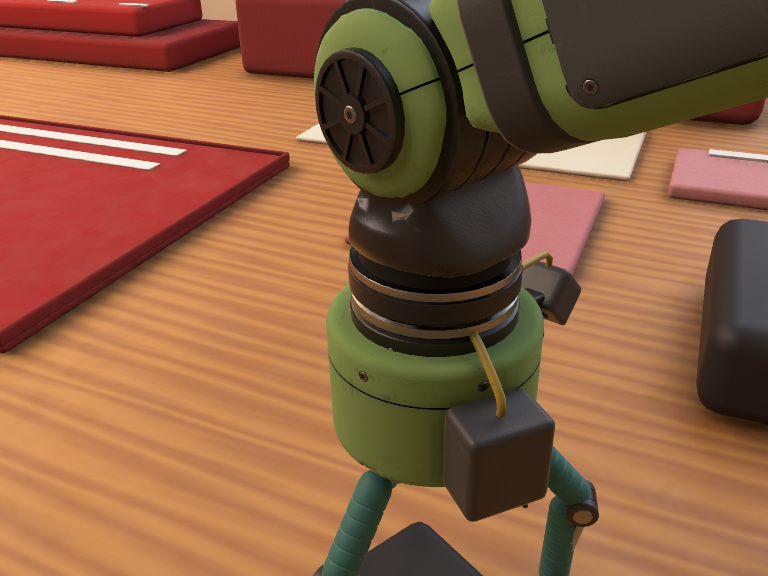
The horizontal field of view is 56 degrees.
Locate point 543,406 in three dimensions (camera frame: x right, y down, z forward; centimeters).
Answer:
(12.2, 9.1, 54.9)

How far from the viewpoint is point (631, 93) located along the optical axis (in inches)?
6.25

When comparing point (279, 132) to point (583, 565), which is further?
point (279, 132)

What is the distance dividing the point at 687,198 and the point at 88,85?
3.839 ft

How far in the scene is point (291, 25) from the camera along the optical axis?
1.412 meters

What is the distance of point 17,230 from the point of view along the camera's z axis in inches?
31.95

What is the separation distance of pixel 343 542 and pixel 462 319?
3.96 inches

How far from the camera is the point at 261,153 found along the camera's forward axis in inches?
40.25

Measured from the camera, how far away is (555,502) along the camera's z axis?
31.5cm

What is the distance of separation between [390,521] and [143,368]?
26.7cm

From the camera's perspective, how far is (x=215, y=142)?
1121mm

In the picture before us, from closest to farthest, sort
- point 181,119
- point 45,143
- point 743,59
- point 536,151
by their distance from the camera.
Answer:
point 743,59 → point 536,151 → point 45,143 → point 181,119

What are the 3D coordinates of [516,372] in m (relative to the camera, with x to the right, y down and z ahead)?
(0.046, 0.029, 0.250)

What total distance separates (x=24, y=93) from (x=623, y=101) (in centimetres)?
150.2

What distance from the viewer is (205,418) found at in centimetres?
54.5

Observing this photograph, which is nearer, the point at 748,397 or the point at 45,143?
the point at 748,397

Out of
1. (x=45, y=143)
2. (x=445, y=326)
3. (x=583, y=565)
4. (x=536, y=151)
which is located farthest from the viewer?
(x=45, y=143)

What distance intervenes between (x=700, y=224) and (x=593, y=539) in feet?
1.660

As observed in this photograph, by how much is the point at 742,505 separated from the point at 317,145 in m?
0.803

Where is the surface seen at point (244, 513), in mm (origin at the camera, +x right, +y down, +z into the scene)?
(-90, 145, 462)

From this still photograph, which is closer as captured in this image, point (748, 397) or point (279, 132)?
point (748, 397)

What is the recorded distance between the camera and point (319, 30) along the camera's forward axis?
1.393 metres

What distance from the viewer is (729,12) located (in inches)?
5.35
